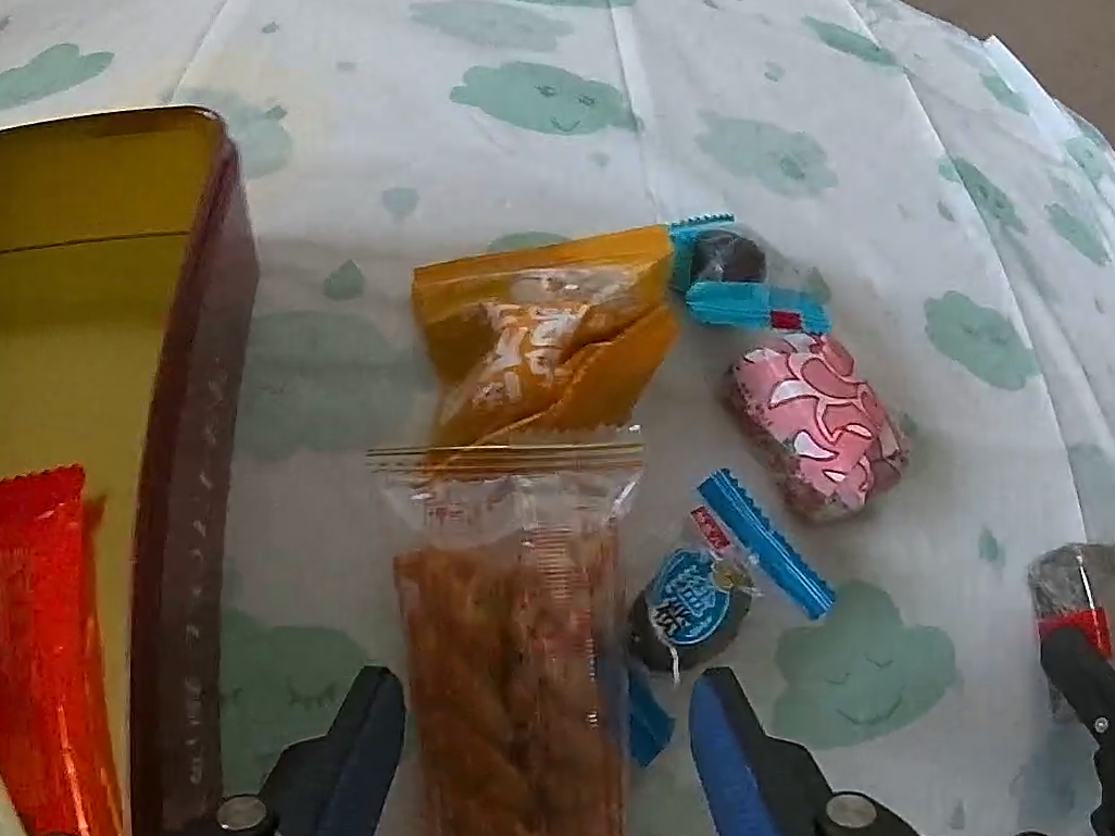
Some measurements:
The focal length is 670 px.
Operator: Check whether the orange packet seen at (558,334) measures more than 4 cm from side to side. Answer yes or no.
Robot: yes
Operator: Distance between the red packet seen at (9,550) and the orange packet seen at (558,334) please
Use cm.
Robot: Just about 13.2 cm.
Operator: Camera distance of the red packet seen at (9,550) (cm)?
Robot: The camera is 11.2 cm from the red packet seen at (9,550).
